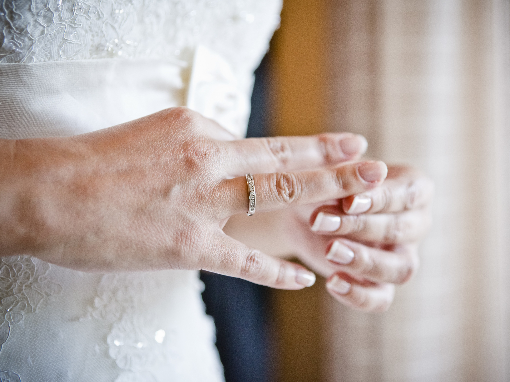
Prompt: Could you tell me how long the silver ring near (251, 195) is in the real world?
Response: ~1.9cm.

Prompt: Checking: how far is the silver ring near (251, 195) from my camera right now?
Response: ~18.0cm.

